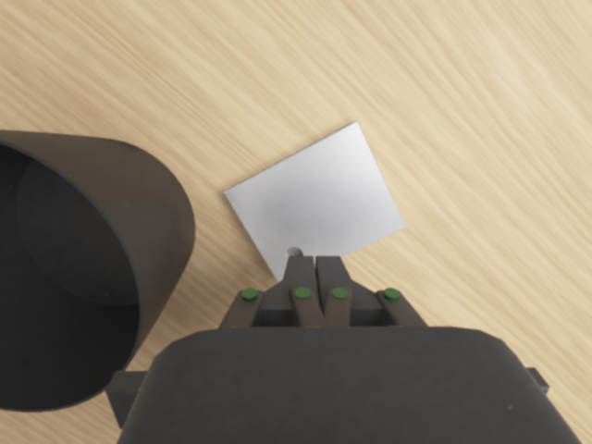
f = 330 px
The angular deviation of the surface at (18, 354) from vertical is 5 degrees.
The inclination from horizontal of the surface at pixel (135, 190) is 85 degrees.
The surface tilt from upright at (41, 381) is 4 degrees.
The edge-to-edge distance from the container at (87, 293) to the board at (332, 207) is 2 cm.
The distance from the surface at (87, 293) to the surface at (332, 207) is 13 cm.
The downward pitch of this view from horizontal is 73 degrees.
